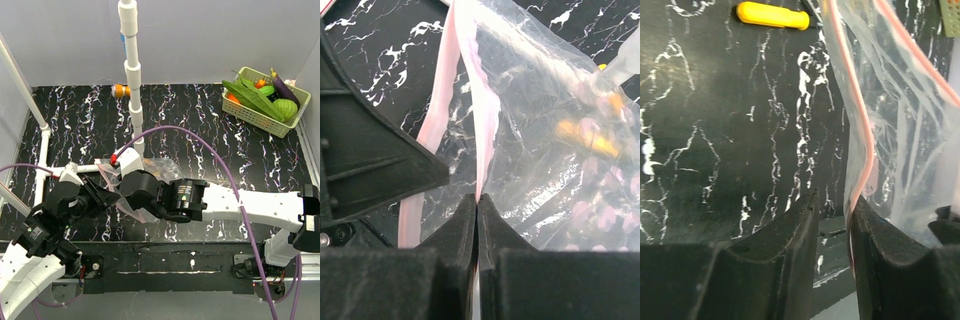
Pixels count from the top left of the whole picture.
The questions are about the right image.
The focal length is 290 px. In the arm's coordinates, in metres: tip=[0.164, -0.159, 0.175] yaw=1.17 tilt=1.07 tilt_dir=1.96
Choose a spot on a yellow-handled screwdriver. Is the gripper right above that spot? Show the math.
Yellow-handled screwdriver: at (769, 14)
Going straight down, the gripper lands at: (683, 158)
Gap right in the picture ≈ 0.089 m
Gap up in the picture ≈ 0.132 m
Picture right, in the arm's axes = (cos(yaw), sin(yaw)) = (cos(1.17), sin(1.17)) = (0.390, 0.921)
Picture up, in the arm's axes = (-sin(yaw), cos(yaw)) = (-0.921, 0.390)
Move = gap right × picture right + gap up × picture up = 0.089 × (0.390, 0.921) + 0.132 × (-0.921, 0.390) = (-0.087, 0.133) m
New position = tip + move = (0.164, -0.159) + (-0.087, 0.133) = (0.077, -0.026) m
Length of the move = √((-0.087)² + 0.133²) = 0.159 m
Lined up (within 0.02 m)? 0.159 ≥ 0.02, so no
